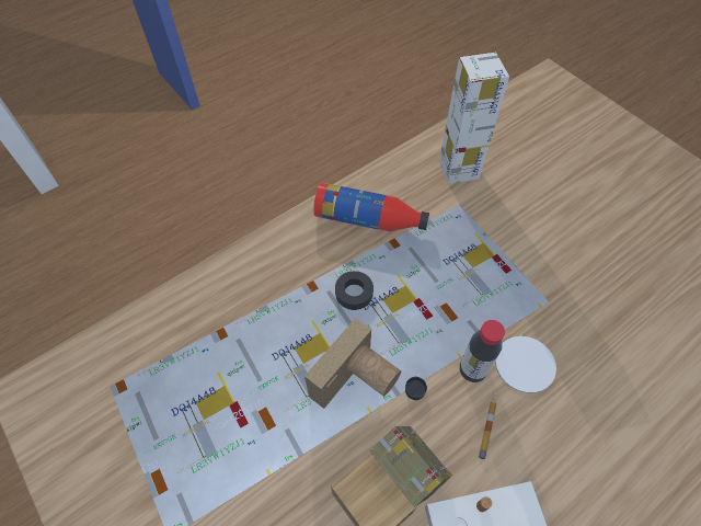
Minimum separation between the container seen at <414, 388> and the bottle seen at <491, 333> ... 0.058 m
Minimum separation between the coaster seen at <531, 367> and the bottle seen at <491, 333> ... 0.013 m
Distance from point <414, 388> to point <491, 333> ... 0.159 m
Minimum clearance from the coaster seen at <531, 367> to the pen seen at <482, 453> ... 0.022 m
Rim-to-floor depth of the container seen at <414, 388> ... 0.011 m
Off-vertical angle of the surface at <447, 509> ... 90 deg
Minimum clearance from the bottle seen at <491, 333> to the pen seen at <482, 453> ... 0.024 m
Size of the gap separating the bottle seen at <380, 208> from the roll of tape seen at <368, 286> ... 0.088 m
